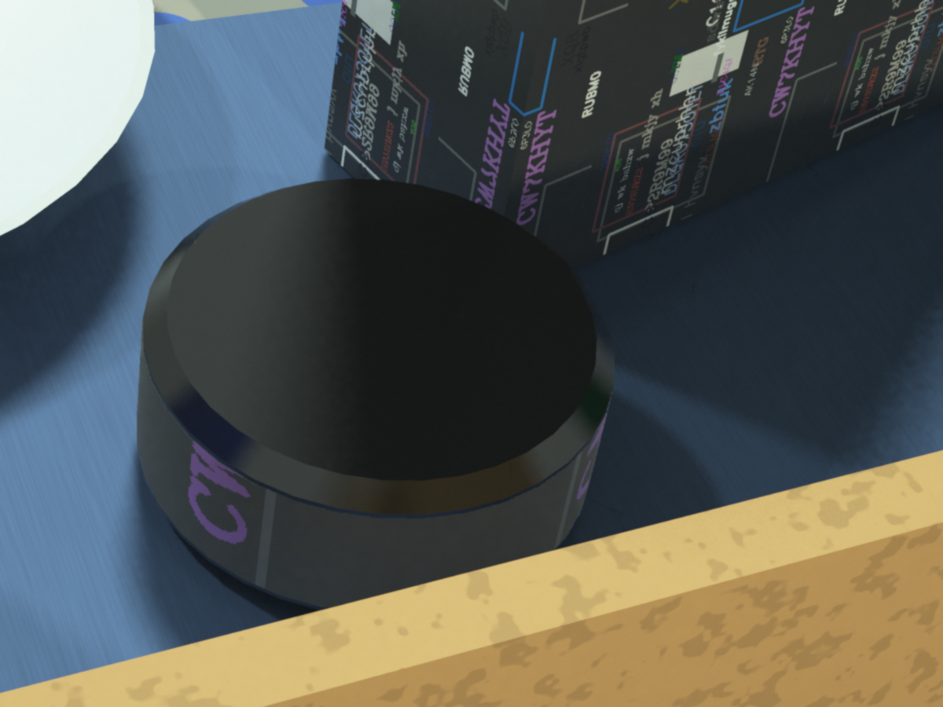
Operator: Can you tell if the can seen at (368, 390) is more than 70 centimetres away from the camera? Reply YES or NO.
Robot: NO
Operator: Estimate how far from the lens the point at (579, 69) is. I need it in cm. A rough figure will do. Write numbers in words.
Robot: forty-six centimetres
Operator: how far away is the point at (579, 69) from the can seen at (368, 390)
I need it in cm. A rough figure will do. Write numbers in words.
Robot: eight centimetres
